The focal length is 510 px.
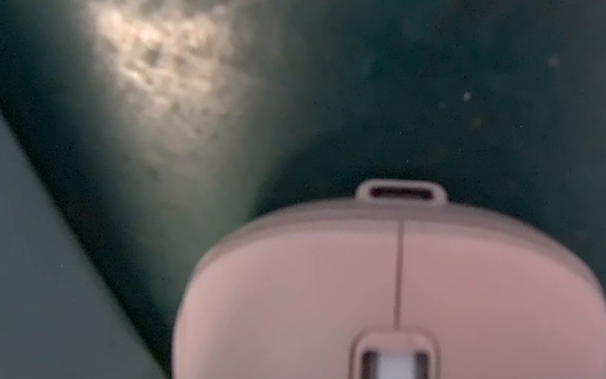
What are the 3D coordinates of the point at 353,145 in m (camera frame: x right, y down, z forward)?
(0.008, -0.006, 0.072)

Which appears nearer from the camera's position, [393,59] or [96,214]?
[393,59]

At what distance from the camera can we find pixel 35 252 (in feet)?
0.249

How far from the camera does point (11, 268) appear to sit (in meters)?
0.073

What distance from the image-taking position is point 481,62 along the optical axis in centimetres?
6.1

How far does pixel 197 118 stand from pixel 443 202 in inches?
1.46

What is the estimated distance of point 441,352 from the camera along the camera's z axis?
6.3 centimetres

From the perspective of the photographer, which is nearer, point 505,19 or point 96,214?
point 505,19

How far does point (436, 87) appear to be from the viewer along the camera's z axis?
2.54 inches

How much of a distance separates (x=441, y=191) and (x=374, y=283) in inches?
0.71

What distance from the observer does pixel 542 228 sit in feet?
0.244

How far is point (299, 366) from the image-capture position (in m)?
0.067

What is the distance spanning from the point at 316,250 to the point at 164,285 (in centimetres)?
4.0

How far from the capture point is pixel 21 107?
78mm

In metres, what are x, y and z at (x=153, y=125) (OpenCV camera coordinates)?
(-0.020, -0.009, 0.076)

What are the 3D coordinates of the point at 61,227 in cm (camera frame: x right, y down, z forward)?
(-3.4, 0.5, 8.3)

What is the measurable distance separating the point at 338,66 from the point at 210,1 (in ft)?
0.057

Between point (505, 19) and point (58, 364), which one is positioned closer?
point (505, 19)

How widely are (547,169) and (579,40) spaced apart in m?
0.018

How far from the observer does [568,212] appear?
2.83 inches
